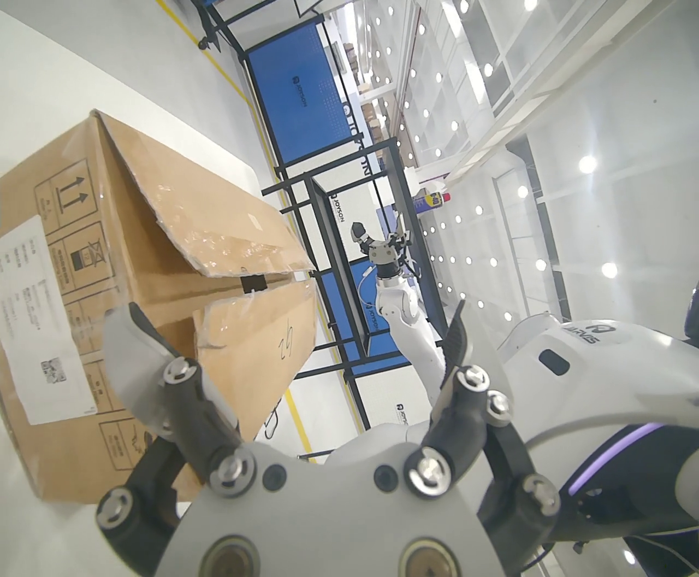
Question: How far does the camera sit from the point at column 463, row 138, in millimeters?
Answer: About 4864 mm

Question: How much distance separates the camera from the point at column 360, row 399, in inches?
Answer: About 135.8 in

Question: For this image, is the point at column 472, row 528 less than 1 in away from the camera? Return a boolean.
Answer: False

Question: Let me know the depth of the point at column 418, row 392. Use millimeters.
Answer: About 3470 mm

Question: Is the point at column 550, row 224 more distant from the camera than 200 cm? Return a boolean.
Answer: True

